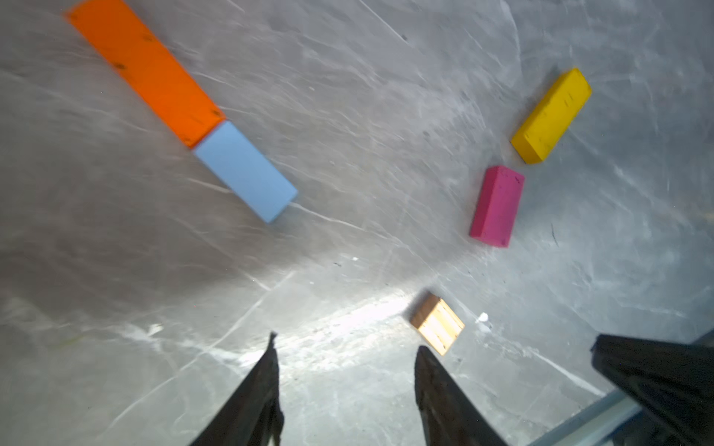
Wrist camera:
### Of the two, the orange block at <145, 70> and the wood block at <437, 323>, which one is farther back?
the wood block

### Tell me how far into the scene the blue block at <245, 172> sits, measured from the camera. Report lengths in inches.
approximately 6.2 inches

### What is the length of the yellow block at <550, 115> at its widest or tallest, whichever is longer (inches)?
approximately 3.8 inches

